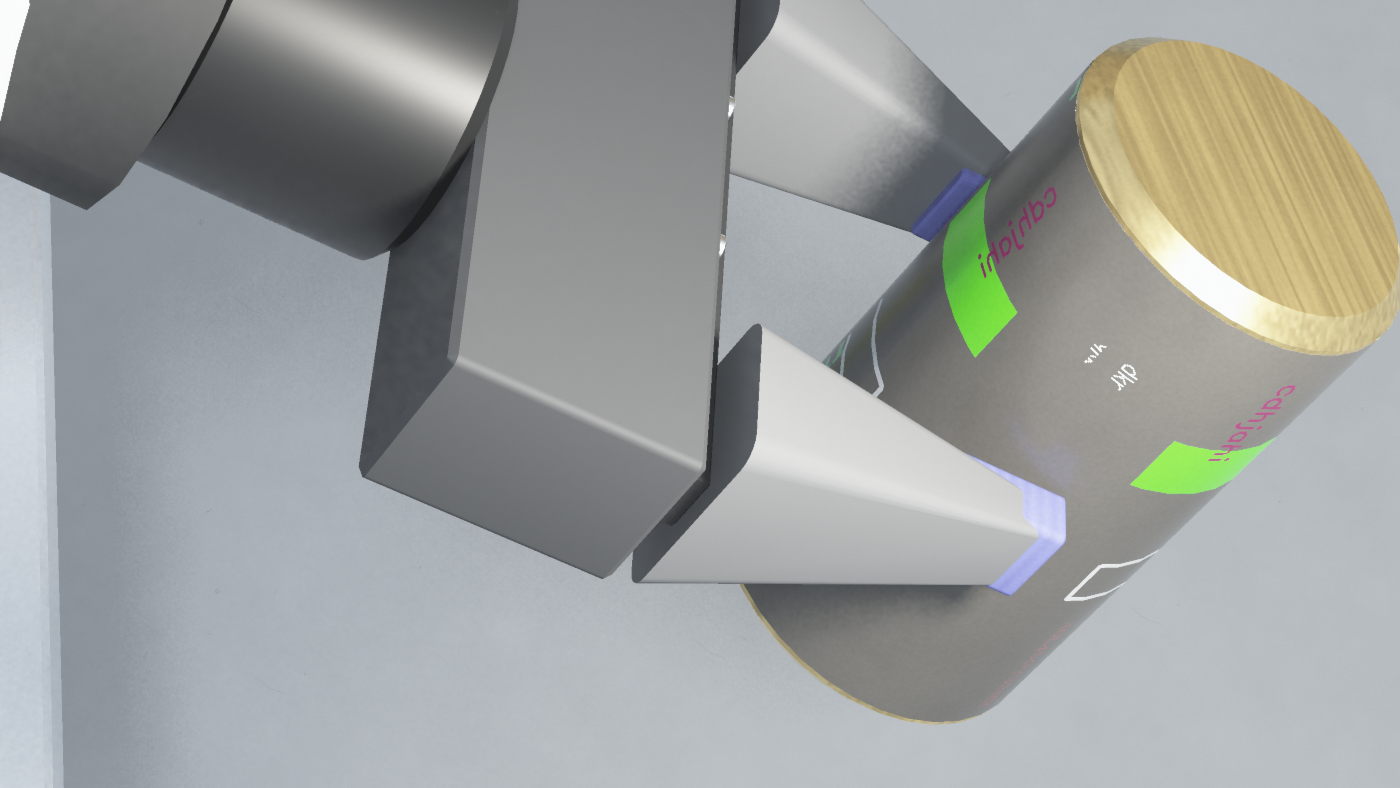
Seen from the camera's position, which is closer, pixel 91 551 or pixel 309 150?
pixel 309 150

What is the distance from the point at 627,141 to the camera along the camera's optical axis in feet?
2.174

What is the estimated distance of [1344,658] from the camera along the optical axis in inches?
69.78

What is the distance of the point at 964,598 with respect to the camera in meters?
0.700

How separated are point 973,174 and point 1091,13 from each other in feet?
4.062

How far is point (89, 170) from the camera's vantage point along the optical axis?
63.0 centimetres

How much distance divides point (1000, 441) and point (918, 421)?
0.017 meters

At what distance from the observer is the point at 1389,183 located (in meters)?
1.898

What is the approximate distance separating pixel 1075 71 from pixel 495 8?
1300 millimetres

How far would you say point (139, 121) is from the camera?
62.2cm

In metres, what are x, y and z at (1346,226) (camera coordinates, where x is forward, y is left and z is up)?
(0.675, -0.108, 0.028)

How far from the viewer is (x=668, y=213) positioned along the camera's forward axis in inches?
25.87

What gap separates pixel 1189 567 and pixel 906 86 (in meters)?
1.099

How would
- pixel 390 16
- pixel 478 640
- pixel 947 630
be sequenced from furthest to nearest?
1. pixel 478 640
2. pixel 947 630
3. pixel 390 16

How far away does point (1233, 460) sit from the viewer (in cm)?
68.1

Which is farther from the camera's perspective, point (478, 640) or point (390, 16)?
point (478, 640)

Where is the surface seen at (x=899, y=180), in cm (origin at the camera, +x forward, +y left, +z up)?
(72.3, -3.6, 3.8)
